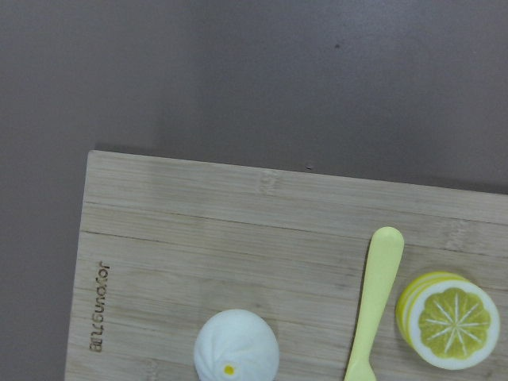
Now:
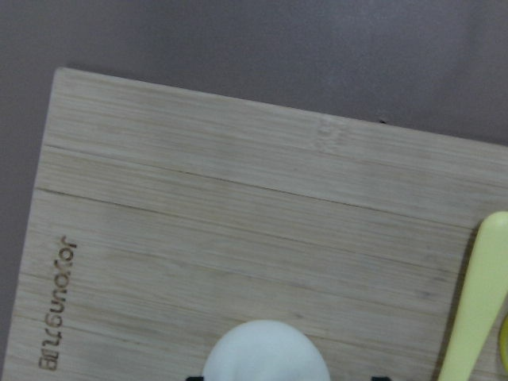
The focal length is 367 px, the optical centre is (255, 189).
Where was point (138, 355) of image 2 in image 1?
[154, 338]
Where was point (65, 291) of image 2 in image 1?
[104, 298]
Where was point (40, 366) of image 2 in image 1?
[90, 349]
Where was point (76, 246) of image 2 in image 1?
[109, 267]
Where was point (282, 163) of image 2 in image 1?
[239, 203]
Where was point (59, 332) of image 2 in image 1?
[101, 326]
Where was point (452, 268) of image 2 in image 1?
[357, 267]
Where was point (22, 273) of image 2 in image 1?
[75, 287]
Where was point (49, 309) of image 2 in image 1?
[94, 311]
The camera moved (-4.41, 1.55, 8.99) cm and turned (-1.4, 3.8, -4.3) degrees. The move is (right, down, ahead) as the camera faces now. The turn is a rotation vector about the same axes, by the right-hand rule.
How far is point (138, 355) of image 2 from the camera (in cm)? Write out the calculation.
In image 1: (154, 338)
Lens distortion: small
With the camera's turn undone = (154, 338) rotated by (1.4, -3.8, 4.3) degrees = (118, 322)
Parallax in y = 322 − 355 = -33 px
Pixels from centre = 322 − 189 = 133 px
Depth = (focal length × move down − pixels from centre × move ahead) ÷ parallax = (367 × 1.55 − 133 × 8.99) ÷ (-33) = (568.85 − 1195.67) ÷ (-33) = -626.82 ÷ (-33) = 19.0 cm
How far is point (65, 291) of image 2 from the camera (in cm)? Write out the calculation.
In image 1: (104, 298)
Lens distortion: small
With the camera's turn undone = (104, 298) rotated by (1.4, -3.8, 4.3) degrees = (68, 279)
Parallax in y = 279 − 291 = -12 px
Pixels from centre = 279 − 189 = 90 px
Depth = (focal length × move down − pixels from centre × move ahead) ÷ parallax = (367 × 1.55 − 90 × 8.99) ÷ (-12) = (568.85 − 809.1) ÷ (-12) = -240.25 ÷ (-12) = 20.0 cm
